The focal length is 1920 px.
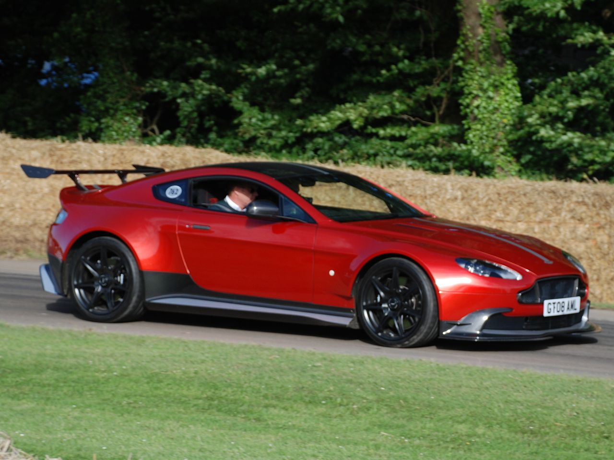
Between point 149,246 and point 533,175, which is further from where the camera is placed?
point 533,175

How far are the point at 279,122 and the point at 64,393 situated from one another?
93.0 ft

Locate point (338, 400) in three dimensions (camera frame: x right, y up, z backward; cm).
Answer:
(19, -101, -1132)

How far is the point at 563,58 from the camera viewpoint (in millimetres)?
38531

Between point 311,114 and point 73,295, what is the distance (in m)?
22.8

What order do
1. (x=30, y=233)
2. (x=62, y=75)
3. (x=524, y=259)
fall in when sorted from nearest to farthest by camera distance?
(x=524, y=259) → (x=30, y=233) → (x=62, y=75)

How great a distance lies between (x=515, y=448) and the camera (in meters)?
9.60

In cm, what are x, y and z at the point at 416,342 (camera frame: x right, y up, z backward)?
(85, -88, -1497)

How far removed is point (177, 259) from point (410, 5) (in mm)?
22265

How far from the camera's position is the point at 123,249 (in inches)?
673

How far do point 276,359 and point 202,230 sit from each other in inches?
119

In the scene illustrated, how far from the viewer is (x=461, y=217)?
82.6 feet

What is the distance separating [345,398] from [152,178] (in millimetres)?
6738

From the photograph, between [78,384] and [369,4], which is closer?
[78,384]

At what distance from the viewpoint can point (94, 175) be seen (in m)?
31.0

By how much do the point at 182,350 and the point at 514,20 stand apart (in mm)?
21232

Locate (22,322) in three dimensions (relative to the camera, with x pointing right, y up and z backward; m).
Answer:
(-2.55, -0.83, -17.19)

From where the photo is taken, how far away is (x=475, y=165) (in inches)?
1331

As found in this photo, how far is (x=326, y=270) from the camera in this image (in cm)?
1555

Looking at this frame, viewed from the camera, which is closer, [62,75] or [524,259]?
[524,259]

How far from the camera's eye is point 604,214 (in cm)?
2328

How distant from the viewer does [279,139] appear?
39000mm

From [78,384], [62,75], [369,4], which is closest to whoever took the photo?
[78,384]
